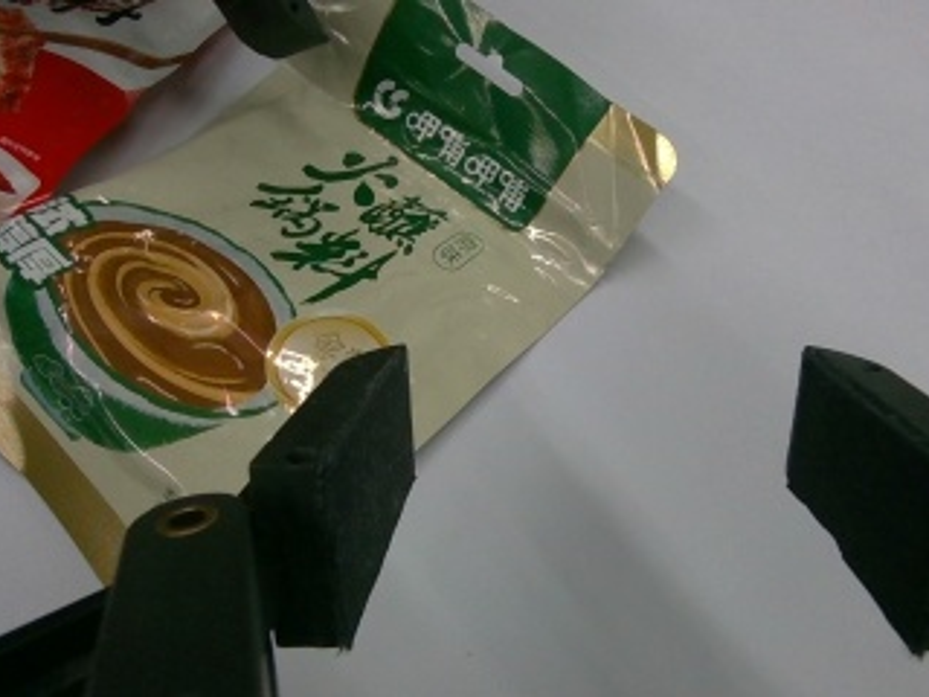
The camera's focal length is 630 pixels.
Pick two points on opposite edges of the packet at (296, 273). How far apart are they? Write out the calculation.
Actual size ≈ 17.8 cm
Endpoints: (0, 449), (597, 96)
Size in pixels = √((597 - 0)² + (449 - 96)²) = 694 px
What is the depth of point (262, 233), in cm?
16.5
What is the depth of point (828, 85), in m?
0.264
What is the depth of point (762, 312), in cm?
19.2
